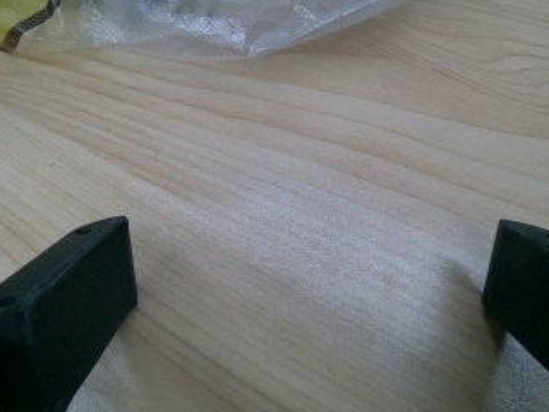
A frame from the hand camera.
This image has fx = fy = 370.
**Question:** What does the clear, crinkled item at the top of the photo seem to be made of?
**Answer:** It seems to be made of thin, see-through plastic.

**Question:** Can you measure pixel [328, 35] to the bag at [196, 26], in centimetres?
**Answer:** about 6 cm

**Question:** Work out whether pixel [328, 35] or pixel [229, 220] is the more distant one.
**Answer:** pixel [328, 35]

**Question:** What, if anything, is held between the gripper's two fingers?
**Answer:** The gripper isn't holding anything.

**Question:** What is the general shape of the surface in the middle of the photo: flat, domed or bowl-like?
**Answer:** Flat

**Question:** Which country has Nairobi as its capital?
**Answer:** Kenya

